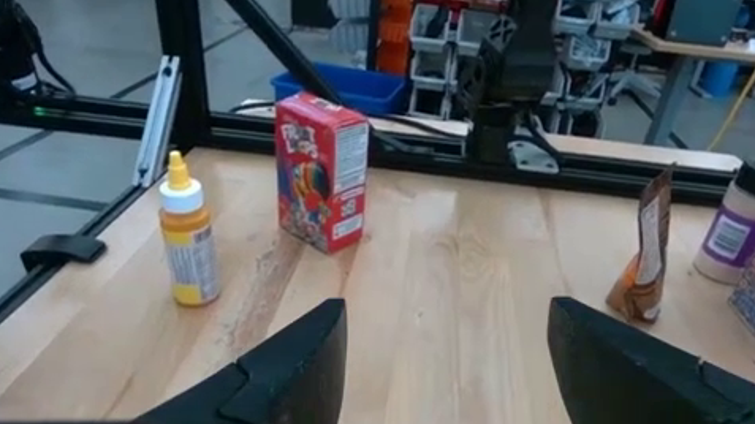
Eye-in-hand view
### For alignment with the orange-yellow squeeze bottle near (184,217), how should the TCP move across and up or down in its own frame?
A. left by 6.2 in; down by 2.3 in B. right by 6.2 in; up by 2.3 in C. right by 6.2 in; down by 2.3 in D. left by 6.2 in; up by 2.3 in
A

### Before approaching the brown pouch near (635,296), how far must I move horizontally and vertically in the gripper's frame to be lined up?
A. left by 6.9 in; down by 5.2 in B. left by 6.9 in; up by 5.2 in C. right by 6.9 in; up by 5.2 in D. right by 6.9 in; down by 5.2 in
D

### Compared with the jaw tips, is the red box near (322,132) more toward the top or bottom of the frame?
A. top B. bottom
A

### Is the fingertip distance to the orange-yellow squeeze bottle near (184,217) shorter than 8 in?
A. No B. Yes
A

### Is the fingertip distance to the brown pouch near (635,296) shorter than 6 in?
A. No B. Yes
A

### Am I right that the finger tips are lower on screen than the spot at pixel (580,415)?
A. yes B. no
B

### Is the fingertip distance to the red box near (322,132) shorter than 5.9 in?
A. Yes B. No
B

